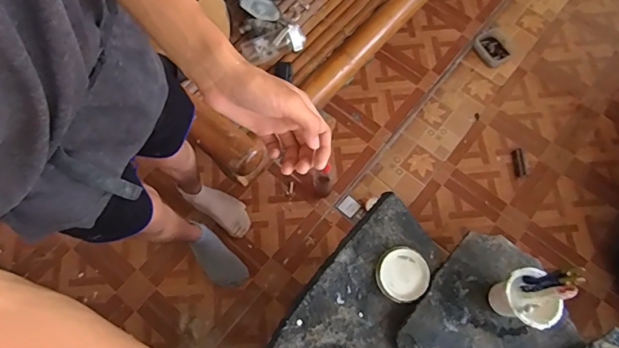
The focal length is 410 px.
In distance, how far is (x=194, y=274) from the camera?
1.290m

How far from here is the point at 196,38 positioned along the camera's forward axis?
1.251 ft

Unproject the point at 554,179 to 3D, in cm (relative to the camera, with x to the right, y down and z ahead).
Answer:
(84.0, 1.9, 141.1)

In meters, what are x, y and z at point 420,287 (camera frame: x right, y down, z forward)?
(0.214, 0.220, 0.795)

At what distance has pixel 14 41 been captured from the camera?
280mm

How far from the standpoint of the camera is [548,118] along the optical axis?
1489mm

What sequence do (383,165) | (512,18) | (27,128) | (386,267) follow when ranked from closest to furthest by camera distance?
1. (27,128)
2. (386,267)
3. (383,165)
4. (512,18)

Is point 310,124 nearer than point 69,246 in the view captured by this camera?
Yes

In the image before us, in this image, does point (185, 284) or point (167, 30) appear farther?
point (185, 284)

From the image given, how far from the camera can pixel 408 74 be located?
153.1cm

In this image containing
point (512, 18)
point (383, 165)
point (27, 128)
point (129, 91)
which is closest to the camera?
point (27, 128)

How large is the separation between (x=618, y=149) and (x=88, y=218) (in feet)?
5.369

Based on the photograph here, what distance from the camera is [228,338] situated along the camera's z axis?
1.234 meters

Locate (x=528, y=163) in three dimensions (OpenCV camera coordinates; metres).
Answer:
(0.765, -0.037, 1.439)

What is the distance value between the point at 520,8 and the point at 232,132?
4.373 ft

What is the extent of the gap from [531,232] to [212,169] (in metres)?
1.070

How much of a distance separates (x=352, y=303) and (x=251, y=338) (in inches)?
22.17

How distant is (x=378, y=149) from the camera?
4.690ft

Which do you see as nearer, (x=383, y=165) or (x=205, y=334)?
(x=205, y=334)

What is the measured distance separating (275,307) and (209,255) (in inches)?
10.23

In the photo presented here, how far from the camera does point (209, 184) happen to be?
1.385 meters

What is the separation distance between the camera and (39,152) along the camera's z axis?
398mm

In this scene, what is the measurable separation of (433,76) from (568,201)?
634 millimetres
